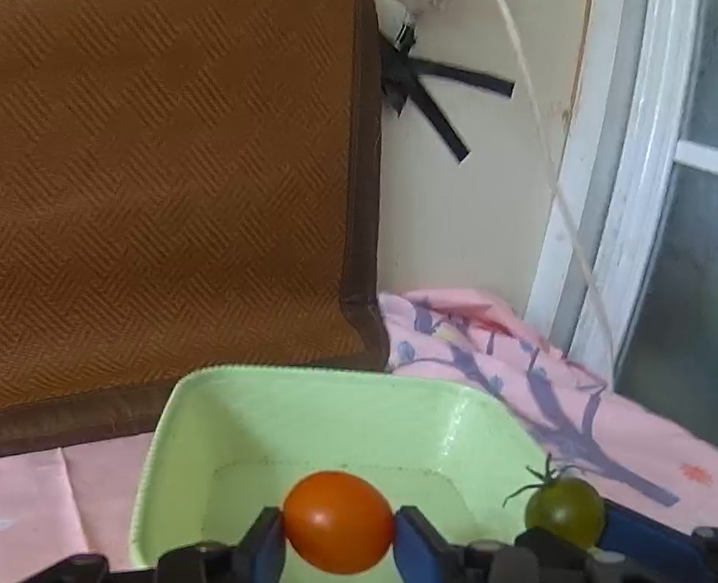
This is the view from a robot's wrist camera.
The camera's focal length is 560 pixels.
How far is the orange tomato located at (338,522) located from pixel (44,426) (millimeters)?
244 mm
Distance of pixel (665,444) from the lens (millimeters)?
383 mm
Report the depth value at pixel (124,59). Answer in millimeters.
320 mm
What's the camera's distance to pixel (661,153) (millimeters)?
503 mm
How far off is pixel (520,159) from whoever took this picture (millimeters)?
566 mm
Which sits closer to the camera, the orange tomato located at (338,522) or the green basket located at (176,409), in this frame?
the orange tomato
